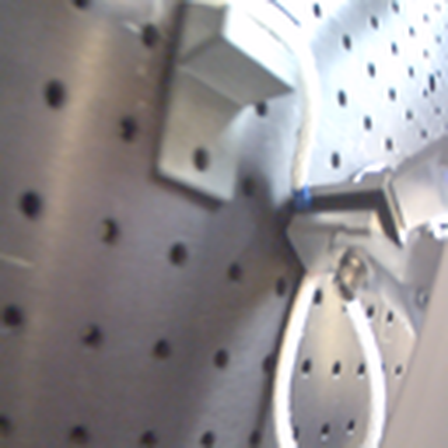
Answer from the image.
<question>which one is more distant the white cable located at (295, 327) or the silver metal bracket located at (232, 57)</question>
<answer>white cable</answer>
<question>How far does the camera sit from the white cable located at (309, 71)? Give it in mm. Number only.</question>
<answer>120</answer>
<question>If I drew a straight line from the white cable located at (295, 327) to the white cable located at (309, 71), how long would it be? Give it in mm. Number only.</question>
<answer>78</answer>
